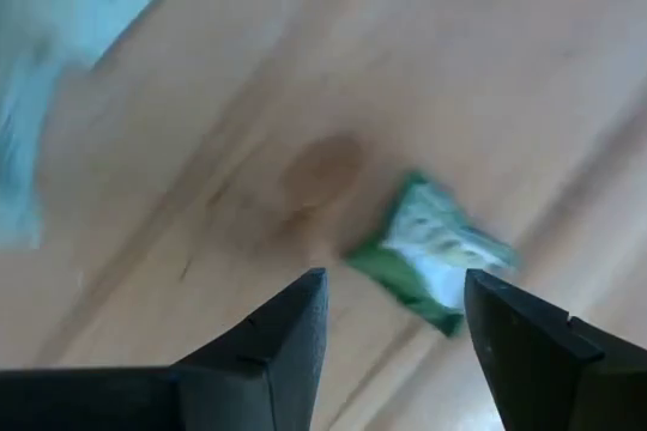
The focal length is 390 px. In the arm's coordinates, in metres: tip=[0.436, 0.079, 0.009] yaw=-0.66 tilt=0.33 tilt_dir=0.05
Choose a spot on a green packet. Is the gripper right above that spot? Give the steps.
Green packet: pixel (418, 255)
Spot straight below the gripper: (393, 275)
Gap right in the image ≈ 0.007 m
Gap up in the image ≈ 0.006 m
Image right, in the arm's axes = (cos(yaw), sin(yaw)) = (cos(-0.66), sin(-0.66)) = (0.790, -0.613)
Image up, in the arm's axes = (-sin(yaw), cos(yaw)) = (0.613, 0.790)
Move = gap right × image right + gap up × image up = 0.007 × (0.790, -0.613) + 0.006 × (0.613, 0.790) = (0.009, 0.000) m
New position = tip + move = (0.436, 0.079) + (0.009, 0.000) = (0.445, 0.079) m
Length of the move = √(0.009² + 0.000²) = 0.009 m
Lined up (within 0.02 m)? 0.009 < 0.02, so yes
